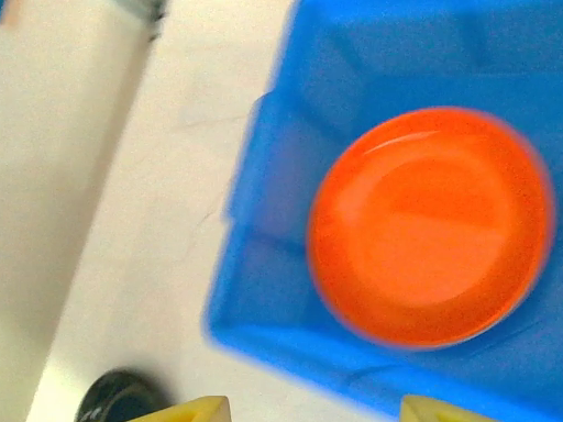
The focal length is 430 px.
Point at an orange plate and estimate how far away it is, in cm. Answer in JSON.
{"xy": [429, 235], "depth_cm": 28.3}
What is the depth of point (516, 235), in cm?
24.9
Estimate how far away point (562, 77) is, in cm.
26.6
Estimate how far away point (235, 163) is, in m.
0.422
